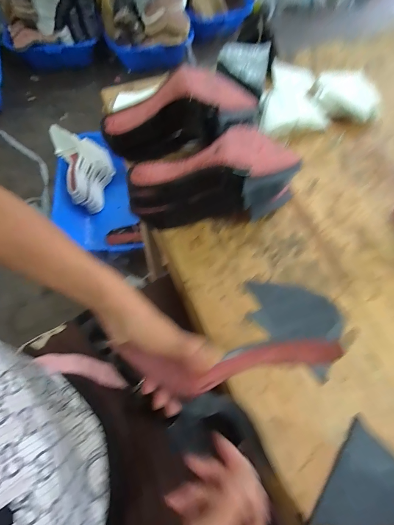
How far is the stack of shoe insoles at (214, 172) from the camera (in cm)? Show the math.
Edge pixels: (136, 215), (296, 153)
Physical size ≈ 27.2 cm
Size in the image = √((296 - 136)² + (215 - 153)²) = 172 px
Focal length ≈ 270 px
Depth = focal length · physical size / size in the image = 270 · 27.2 / 172 = 42.7 cm
